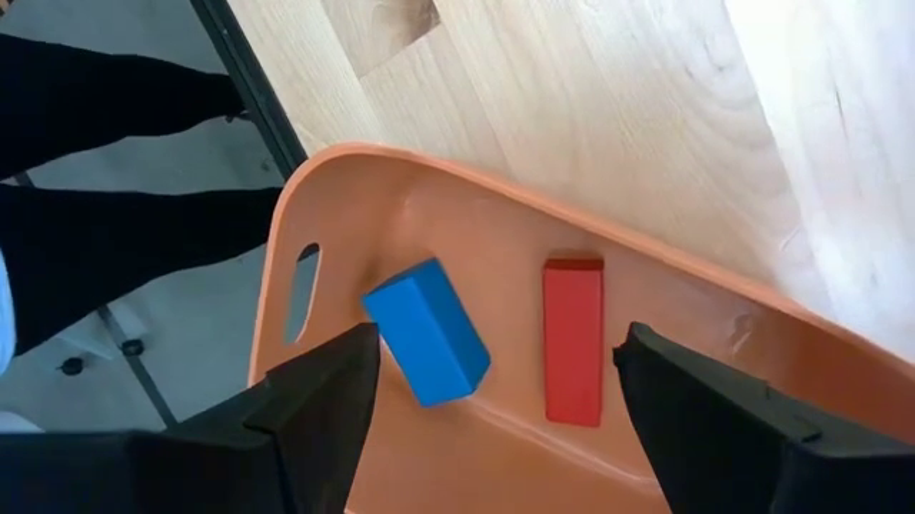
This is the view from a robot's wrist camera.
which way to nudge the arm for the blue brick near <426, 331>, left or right Left, I think.
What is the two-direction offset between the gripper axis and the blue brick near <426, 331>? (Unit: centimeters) It's 2.5 centimeters to the left and 4.6 centimeters down in the gripper's frame.
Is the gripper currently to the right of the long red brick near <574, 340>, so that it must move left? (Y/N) N
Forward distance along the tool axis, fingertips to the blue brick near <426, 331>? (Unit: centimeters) About 8.4 centimeters.
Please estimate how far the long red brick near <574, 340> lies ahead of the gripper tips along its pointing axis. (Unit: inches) 3.1 inches more.
